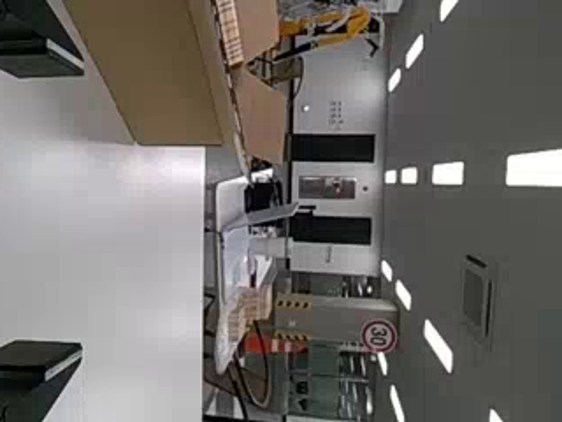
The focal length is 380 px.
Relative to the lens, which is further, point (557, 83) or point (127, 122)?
point (557, 83)

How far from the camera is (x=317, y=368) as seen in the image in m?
9.546

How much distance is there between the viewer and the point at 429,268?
592.4 centimetres

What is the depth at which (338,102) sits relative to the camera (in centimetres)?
904.7

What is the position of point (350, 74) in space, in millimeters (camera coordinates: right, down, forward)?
(1615, -3201, 8963)

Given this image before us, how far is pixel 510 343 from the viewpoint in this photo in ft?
11.346

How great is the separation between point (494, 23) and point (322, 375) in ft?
27.265

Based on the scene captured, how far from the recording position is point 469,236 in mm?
4405

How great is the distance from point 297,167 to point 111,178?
896.6cm

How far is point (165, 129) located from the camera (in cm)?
41.0

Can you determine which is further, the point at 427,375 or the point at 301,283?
the point at 301,283

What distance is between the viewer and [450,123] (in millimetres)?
5129

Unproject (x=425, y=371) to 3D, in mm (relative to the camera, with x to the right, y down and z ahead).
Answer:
(2224, 2480, 5942)

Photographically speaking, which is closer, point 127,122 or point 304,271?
point 127,122

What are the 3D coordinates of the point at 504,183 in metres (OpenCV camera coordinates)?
(2.098, -0.257, 3.644)

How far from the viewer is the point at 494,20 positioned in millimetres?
3902

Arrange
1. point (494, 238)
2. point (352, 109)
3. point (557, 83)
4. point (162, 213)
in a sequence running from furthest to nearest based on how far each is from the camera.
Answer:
1. point (352, 109)
2. point (494, 238)
3. point (557, 83)
4. point (162, 213)

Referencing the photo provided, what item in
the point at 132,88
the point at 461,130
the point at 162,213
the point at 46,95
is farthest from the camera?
the point at 461,130

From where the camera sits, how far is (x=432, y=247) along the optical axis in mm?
5755

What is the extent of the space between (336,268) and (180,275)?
9004 millimetres

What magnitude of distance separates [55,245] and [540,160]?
3568 mm

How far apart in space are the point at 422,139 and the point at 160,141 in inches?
259.40

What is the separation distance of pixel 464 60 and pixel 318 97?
15.429 feet
